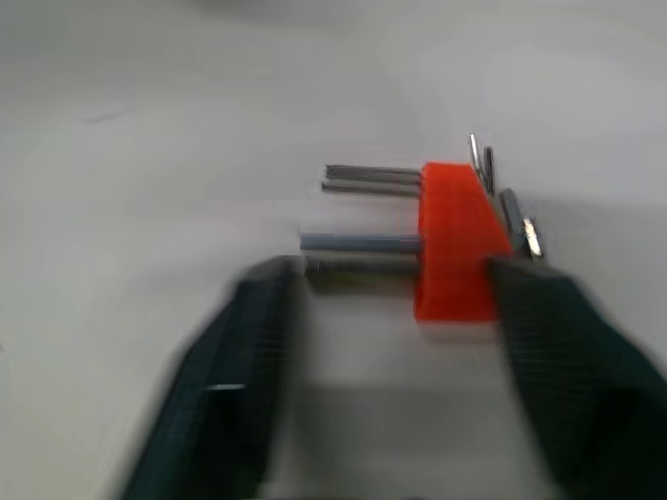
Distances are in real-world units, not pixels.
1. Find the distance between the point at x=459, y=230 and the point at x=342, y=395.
4.7 centimetres.
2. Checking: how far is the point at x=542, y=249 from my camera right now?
10.6 centimetres.
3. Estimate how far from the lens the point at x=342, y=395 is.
8.9 centimetres.
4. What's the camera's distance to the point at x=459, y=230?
10.0 centimetres.
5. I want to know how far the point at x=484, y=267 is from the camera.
9.6 centimetres.
